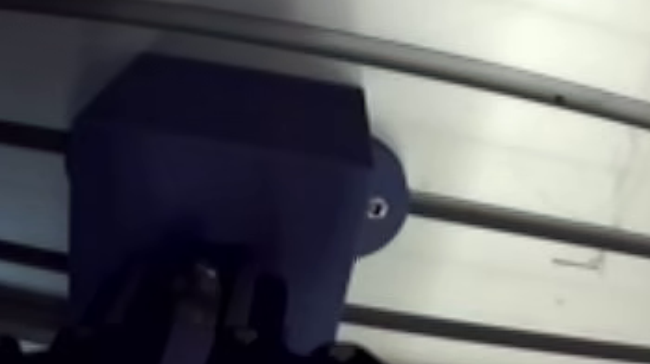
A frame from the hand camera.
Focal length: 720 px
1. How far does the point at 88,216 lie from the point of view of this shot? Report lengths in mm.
Around 170 millimetres.
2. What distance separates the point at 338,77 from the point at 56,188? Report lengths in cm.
About 10.9 centimetres apart.
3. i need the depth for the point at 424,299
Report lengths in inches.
10.3 inches.
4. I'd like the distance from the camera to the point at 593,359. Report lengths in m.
The depth is 0.276 metres.
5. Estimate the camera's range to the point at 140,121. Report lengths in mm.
Depth: 167 millimetres.
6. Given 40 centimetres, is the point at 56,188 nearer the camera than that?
yes
